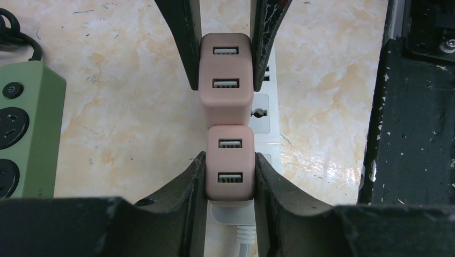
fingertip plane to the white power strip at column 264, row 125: 3.2 centimeters
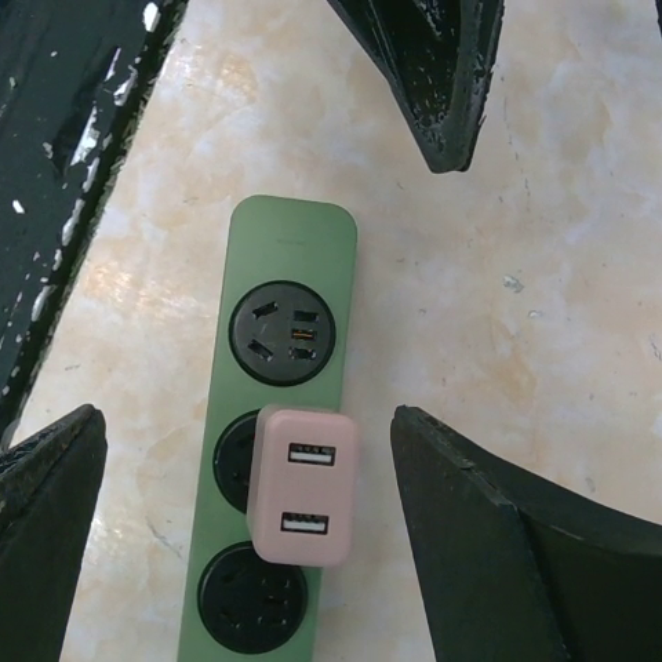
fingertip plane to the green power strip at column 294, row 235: 8.2 centimeters
